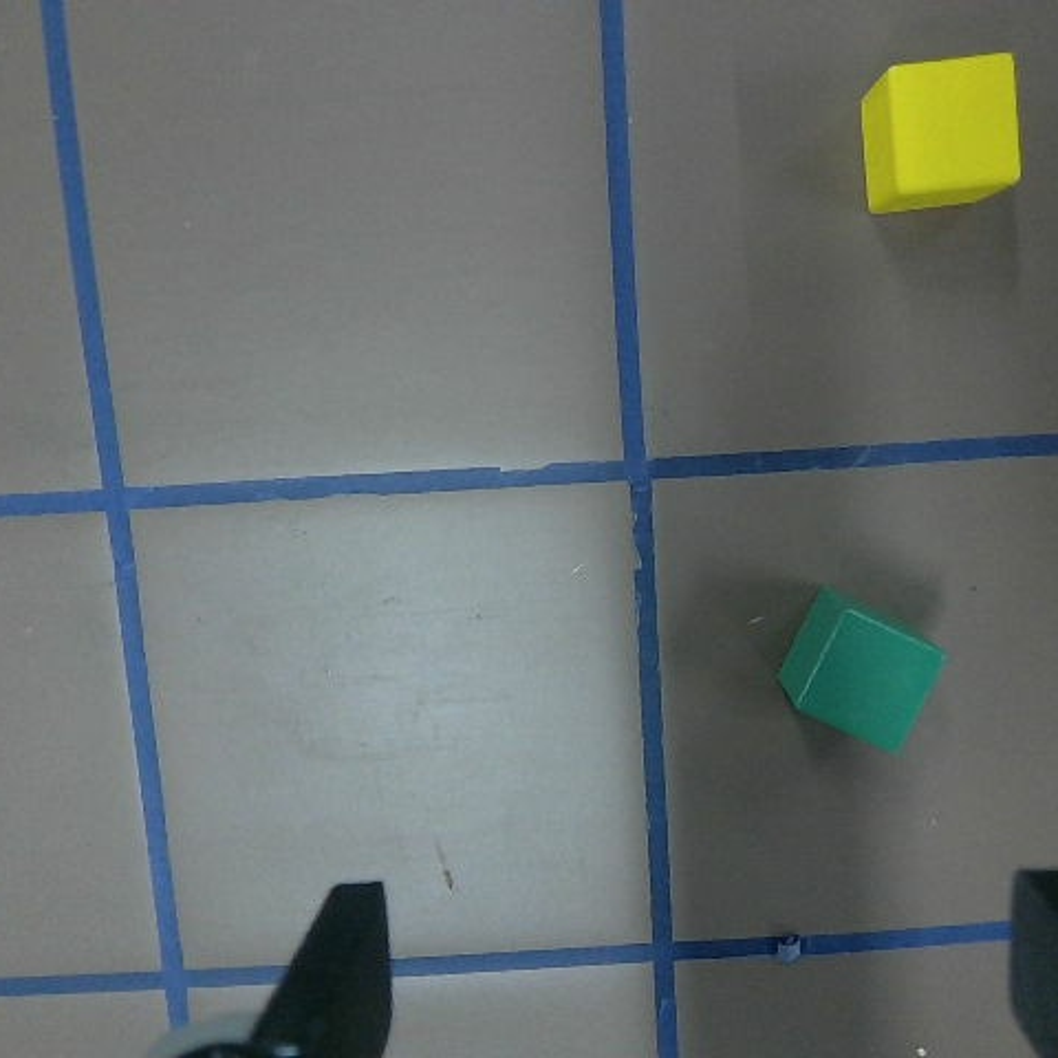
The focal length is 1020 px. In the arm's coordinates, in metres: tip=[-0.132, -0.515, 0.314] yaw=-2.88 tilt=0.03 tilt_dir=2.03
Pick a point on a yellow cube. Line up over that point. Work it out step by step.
Yellow cube: at (942, 133)
Spot straight below the gripper: (634, 560)
Offset right in the picture: about 0.122 m
Offset up in the picture: about 0.180 m
Picture right, in the arm's axes = (cos(yaw), sin(yaw)) = (cos(-2.88), sin(-2.88)) = (-0.966, -0.259)
Picture up, in the arm's axes = (-sin(yaw), cos(yaw)) = (0.259, -0.966)
Move = offset right * picture right + offset up * picture up = 0.122 * (-0.966, -0.259) + 0.180 * (0.259, -0.966) = (-0.071, -0.205) m
Goal = tip + move = (-0.132, -0.515) + (-0.071, -0.205) = (-0.203, -0.720) m
Distance to move = sqrt((-0.071)^2 + (-0.205)^2) = 0.217 m
Lined up before moving (within 0.02 m)? 0.217 >= 0.02, so no
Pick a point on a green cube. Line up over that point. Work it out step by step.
Green cube: at (860, 668)
Spot straight below the gripper: (634, 560)
Offset right in the picture: about 0.095 m
Offset up in the picture: about -0.039 m
Picture right, in the arm's axes = (cos(yaw), sin(yaw)) = (cos(-2.88), sin(-2.88)) = (-0.966, -0.259)
Picture up, in the arm's axes = (-sin(yaw), cos(yaw)) = (0.259, -0.966)
Move = offset right * picture right + offset up * picture up = 0.095 * (-0.966, -0.259) + (-0.039) * (0.259, -0.966) = (-0.102, 0.013) m
Goal = tip + move = (-0.132, -0.515) + (-0.102, 0.013) = (-0.234, -0.502) m
Distance to move = sqrt((-0.102)^2 + 0.013^2) = 0.103 m
Lined up before moving (within 0.02 m)? 0.103 >= 0.02, so no
